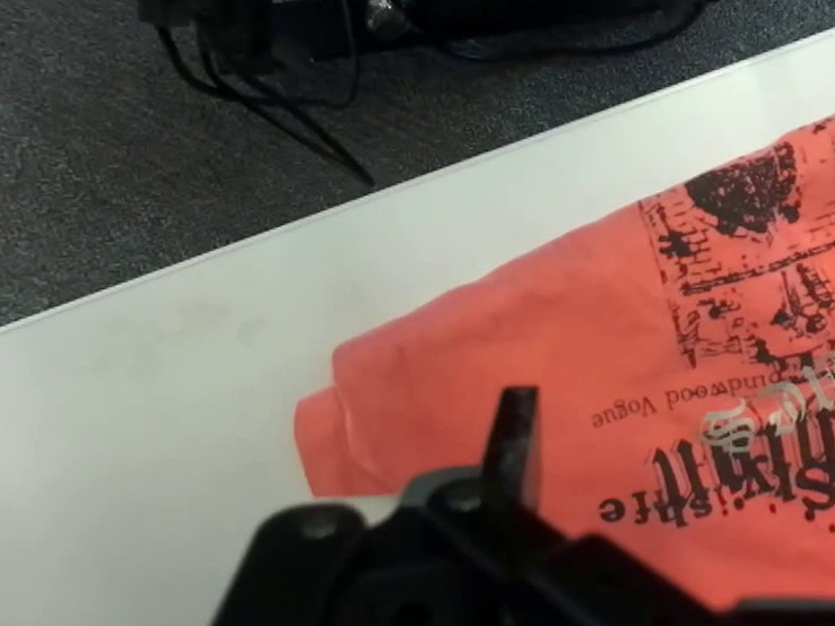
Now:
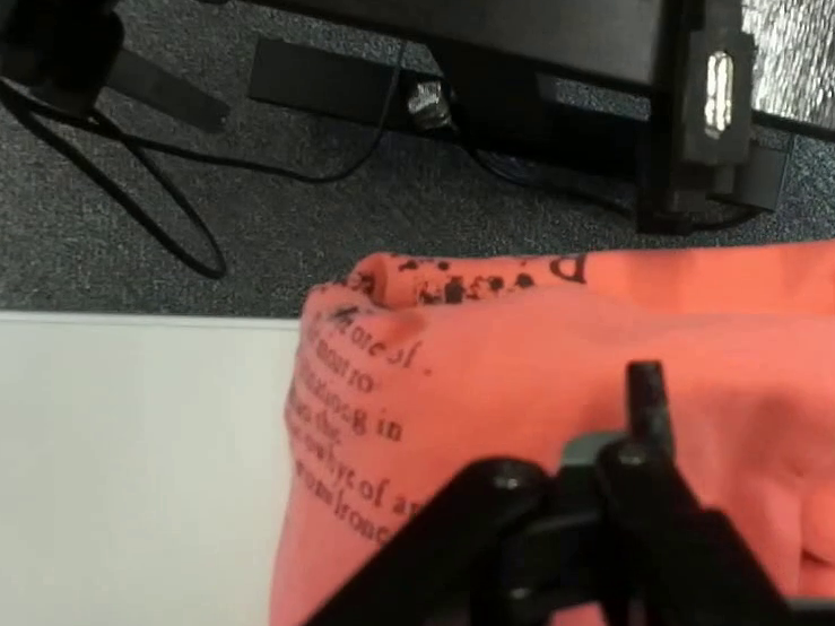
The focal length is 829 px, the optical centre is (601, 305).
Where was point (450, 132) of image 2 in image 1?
[414, 35]
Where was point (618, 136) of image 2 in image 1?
out of view
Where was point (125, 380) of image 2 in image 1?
[439, 220]
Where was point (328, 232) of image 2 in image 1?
[338, 170]
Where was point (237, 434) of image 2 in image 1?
[528, 227]
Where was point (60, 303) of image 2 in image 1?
hidden
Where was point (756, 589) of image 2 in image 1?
on the gripper
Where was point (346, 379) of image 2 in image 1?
moved
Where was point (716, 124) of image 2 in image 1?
out of view
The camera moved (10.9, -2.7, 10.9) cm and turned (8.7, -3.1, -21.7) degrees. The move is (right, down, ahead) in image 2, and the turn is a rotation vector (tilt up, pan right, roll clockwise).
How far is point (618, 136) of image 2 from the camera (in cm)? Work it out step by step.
In image 1: out of view, so can't triangulate
Depth ≈ 95.3 cm
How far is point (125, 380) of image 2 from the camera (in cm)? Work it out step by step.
In image 1: (439, 220)
Lens distortion: small
Corrected for the turn = (439, 220) rotated by (-8.7, 3.1, 21.7) degrees = (504, 299)
Parallax in x = 504 − 125 = 379 px
Pixels from centre = 504 − 601 = -97 px
Depth = (focal length × move right − pixels from centre × move ahead) ÷ parallax = (829 × 10.9 − (-97) × 10.9) ÷ 379 = (9036.1 − (-1057.3)) ÷ 379 = 10093.4 ÷ 379 = 26.6 cm
